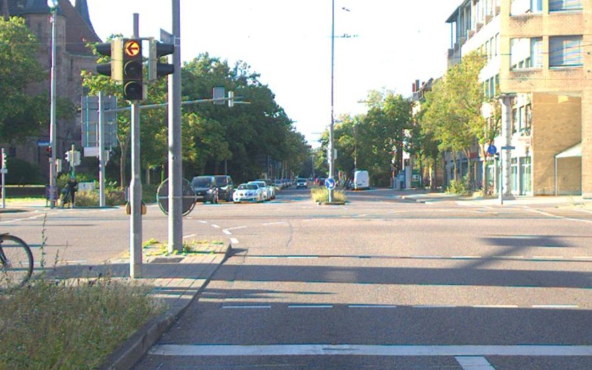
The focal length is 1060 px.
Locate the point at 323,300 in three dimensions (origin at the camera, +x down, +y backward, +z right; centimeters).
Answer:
(128, -1244, 32)

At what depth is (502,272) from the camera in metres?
15.5

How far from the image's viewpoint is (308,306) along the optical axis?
11.9 meters

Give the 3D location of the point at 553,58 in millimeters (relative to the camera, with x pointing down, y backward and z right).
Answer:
(-8052, -69928, 17128)

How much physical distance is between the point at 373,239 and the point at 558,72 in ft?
167

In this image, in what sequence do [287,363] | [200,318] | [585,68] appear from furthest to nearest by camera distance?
[585,68] > [200,318] > [287,363]

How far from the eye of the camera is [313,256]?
59.1 ft

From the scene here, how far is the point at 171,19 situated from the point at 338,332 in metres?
9.85

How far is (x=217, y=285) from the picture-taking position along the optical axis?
1404cm

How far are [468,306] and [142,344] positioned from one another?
4.30 meters

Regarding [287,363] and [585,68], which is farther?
[585,68]

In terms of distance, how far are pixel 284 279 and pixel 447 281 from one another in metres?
2.25

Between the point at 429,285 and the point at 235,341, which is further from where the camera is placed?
the point at 429,285

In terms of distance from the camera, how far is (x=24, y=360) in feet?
22.3

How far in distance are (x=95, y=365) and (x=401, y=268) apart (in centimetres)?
901

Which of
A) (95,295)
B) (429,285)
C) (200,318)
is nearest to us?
(95,295)

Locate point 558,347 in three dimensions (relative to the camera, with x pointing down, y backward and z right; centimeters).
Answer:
(136, -922, 230)

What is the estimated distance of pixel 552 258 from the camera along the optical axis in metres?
17.6

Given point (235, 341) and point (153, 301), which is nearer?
point (235, 341)

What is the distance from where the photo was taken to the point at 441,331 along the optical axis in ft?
33.2

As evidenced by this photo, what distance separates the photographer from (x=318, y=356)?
348 inches

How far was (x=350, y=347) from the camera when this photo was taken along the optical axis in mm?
9322

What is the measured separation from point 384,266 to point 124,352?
8460 millimetres
